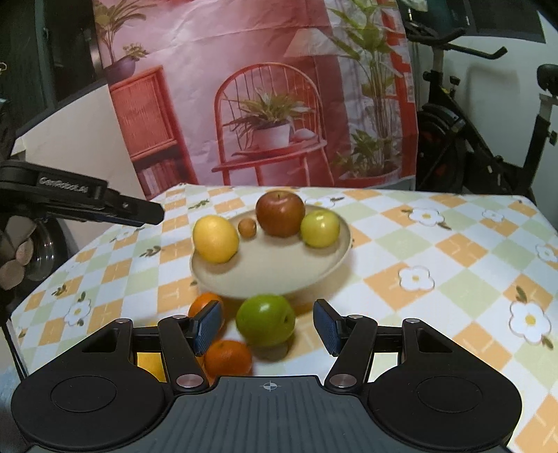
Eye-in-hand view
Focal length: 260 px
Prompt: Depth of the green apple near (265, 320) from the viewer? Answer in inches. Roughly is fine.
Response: Somewhere near 7 inches.

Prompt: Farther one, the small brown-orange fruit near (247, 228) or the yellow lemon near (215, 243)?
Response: The small brown-orange fruit is deeper.

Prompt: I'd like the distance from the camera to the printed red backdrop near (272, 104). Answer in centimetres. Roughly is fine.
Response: Maybe 85 centimetres.

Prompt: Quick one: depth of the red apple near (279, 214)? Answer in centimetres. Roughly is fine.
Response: Somewhere near 32 centimetres.

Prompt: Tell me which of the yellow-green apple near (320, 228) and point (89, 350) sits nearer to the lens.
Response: That's point (89, 350).

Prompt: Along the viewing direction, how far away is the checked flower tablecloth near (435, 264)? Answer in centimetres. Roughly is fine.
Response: 24 centimetres, roughly.

